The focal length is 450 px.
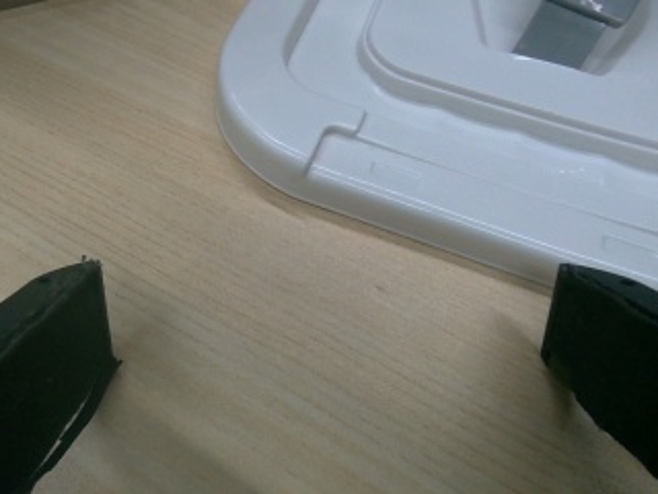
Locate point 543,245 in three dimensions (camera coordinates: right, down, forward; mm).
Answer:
(47, 0, 102)

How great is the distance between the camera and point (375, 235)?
11.1 cm

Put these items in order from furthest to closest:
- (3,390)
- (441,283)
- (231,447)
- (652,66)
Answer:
(652,66) → (441,283) → (231,447) → (3,390)

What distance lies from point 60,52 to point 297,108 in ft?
0.275

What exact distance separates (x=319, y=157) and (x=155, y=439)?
7.1cm

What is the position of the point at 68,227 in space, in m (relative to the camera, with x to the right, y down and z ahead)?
(-0.065, -0.005, 0.105)

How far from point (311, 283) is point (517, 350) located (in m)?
0.047

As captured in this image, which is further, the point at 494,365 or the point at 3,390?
the point at 494,365

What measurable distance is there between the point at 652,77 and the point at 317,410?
0.124m

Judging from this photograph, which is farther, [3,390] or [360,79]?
[360,79]

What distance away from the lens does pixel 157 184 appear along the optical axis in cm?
11.3

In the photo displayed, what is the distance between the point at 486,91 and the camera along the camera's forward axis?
0.121m

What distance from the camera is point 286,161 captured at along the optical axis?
0.346 ft

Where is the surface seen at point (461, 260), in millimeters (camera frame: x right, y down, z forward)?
(31, 3, 110)

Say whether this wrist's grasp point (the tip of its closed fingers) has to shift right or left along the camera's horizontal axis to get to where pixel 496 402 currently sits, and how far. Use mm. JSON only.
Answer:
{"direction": "right", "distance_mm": 37}

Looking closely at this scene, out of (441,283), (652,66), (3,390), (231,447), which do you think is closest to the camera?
(3,390)

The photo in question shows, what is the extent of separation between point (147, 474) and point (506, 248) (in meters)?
0.089

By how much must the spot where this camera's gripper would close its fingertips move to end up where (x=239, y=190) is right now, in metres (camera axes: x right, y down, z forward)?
(-0.021, -0.021, 0.001)

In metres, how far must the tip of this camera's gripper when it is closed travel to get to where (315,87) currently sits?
0.051

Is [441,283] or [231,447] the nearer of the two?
[231,447]

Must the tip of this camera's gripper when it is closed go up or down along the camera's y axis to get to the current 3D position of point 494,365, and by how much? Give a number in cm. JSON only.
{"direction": "down", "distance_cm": 1.9}

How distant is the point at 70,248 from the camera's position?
103 millimetres

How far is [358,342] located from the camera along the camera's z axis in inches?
3.88

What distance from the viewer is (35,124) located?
119mm

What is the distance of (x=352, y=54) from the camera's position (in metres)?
0.130

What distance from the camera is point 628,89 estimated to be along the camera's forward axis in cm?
12.5
